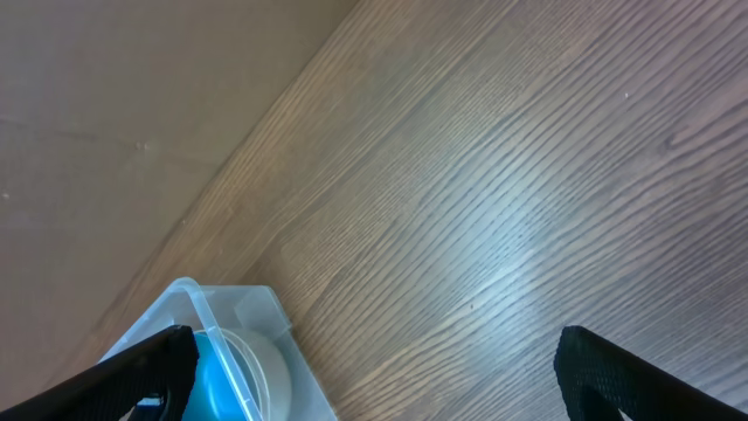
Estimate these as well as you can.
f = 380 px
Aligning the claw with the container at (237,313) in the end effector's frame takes 0.17 metres to the left and 0.25 metres down.
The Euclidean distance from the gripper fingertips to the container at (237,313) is 0.43 metres.
